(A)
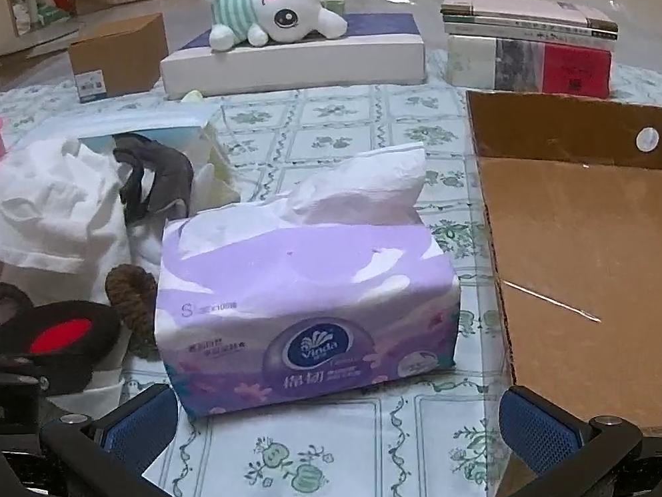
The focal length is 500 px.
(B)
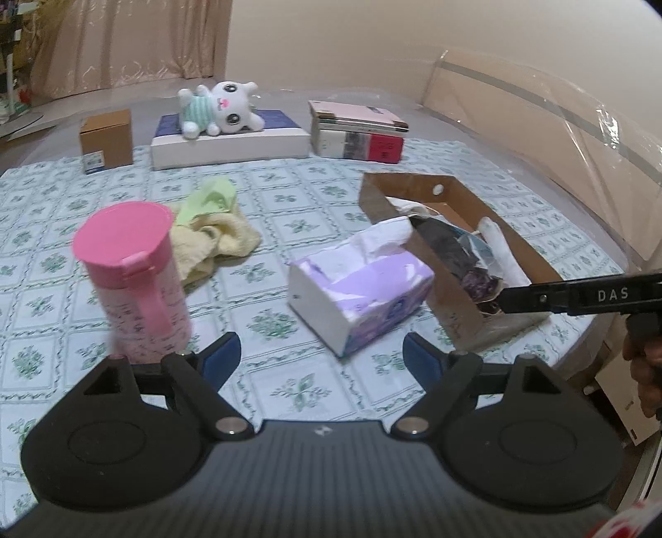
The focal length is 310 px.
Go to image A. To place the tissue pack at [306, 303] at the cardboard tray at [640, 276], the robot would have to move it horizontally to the right in the image.
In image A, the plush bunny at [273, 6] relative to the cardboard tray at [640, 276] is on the left.
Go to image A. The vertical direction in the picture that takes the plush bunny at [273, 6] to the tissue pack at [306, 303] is down.
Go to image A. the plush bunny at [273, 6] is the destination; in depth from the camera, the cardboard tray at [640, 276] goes farther
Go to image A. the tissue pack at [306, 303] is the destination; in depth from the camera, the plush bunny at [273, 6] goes closer
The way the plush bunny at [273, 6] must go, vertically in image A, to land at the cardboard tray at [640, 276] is down.
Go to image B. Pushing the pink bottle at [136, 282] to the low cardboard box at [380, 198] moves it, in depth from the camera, farther
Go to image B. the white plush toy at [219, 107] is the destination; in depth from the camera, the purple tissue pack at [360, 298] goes farther
